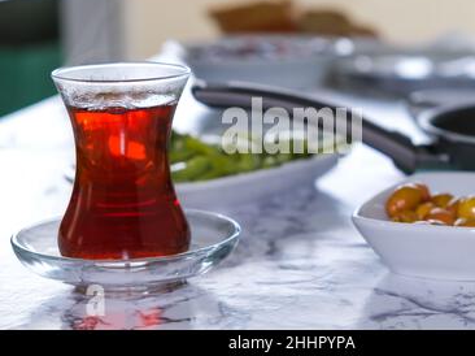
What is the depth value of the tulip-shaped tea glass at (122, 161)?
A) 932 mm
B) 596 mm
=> A
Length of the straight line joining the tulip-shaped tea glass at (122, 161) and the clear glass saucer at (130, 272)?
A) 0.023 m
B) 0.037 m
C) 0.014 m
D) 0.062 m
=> D
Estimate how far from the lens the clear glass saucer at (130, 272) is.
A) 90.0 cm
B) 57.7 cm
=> A
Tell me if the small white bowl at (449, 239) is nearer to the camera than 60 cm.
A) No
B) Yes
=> A
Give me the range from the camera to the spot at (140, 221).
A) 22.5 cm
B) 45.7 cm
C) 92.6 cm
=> C
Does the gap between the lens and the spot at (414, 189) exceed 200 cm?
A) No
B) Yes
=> A
